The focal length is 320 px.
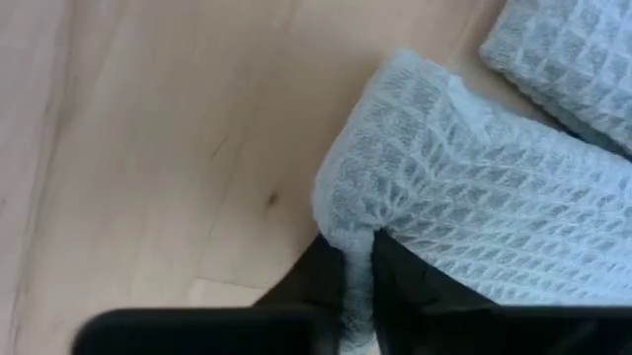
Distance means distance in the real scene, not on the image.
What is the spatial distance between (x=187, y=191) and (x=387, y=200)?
0.182 ft

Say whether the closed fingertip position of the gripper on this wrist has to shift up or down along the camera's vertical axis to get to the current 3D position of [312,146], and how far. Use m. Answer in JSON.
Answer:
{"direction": "up", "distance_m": 0.029}

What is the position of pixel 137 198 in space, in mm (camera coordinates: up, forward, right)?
(-5, 87, -50)

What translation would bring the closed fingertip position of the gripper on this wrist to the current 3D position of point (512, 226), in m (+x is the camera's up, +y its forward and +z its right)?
(0.003, 0.002, 0.058)

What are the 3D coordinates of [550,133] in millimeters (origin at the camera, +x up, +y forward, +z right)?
(15, 101, 74)

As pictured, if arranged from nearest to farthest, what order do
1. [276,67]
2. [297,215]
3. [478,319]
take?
1. [478,319]
2. [276,67]
3. [297,215]

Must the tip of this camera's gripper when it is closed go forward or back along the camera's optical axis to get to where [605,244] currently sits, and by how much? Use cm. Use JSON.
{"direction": "forward", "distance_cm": 2.0}

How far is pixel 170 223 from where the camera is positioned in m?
0.09

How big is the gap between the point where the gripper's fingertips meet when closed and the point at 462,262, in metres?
0.04

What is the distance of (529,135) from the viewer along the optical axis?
97 millimetres

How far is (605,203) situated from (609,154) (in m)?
0.02

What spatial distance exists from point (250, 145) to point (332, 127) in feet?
0.08

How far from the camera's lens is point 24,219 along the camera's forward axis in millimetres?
82

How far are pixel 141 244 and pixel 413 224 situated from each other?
8.2 centimetres

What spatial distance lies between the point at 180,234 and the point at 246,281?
2.8 centimetres

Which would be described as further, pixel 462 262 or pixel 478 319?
pixel 462 262

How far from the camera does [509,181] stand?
102 mm

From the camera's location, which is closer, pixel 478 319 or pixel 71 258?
pixel 478 319

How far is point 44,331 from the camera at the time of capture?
9.8 centimetres

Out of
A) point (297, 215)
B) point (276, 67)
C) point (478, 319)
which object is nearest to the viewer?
point (478, 319)

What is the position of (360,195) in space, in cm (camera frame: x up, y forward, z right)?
(-0.4, 8.4, 1.1)

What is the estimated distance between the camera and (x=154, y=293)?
0.335ft

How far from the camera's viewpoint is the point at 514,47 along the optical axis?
8.6 cm

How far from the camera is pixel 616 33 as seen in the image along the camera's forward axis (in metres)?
0.09

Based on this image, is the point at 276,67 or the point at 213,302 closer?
the point at 276,67

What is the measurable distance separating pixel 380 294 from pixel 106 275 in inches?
3.17

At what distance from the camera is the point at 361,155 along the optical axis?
0.08 m
